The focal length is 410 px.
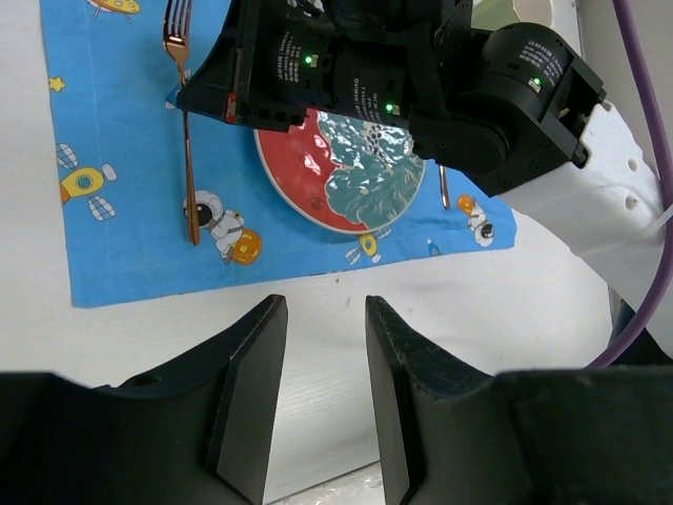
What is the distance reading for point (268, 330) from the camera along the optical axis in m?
0.116

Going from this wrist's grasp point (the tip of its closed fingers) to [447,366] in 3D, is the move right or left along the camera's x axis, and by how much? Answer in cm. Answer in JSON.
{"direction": "right", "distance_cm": 2.7}

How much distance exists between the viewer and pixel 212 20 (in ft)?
1.296

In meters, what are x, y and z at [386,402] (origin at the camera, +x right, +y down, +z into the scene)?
(0.010, 0.031, 0.088)

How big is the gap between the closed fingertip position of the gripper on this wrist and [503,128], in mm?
133

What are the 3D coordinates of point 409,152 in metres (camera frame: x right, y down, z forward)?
(0.084, -0.127, 0.491)

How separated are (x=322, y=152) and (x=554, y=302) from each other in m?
0.458

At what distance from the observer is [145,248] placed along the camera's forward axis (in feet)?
1.154

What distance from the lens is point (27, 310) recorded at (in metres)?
0.307

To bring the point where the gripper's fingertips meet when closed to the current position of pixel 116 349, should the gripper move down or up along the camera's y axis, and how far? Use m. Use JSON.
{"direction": "down", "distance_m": 0.059}

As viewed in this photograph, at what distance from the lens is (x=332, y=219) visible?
0.426m

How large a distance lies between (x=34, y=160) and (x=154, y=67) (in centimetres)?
12.8

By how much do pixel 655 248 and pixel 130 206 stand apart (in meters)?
0.378

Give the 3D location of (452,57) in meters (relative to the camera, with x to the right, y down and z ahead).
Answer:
(0.060, -0.107, 0.217)

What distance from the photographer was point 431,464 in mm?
60

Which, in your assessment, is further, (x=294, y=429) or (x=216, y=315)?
(x=294, y=429)

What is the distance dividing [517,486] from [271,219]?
39.3cm

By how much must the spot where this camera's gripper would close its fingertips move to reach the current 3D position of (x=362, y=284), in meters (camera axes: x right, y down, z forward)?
(0.032, 0.013, 0.316)

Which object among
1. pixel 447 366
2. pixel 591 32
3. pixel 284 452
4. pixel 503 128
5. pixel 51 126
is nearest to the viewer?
pixel 447 366

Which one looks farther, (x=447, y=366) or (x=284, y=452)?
(x=284, y=452)

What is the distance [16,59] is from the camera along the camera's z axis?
314mm

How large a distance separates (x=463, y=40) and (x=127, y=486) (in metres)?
0.246

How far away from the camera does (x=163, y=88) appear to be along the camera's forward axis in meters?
0.368

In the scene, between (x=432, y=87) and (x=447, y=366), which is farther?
(x=432, y=87)

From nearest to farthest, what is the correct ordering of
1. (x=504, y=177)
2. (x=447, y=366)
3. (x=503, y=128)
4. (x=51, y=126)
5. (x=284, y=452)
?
(x=447, y=366), (x=503, y=128), (x=504, y=177), (x=51, y=126), (x=284, y=452)

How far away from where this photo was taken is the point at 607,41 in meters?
0.767

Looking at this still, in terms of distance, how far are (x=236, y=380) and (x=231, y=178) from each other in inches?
13.40
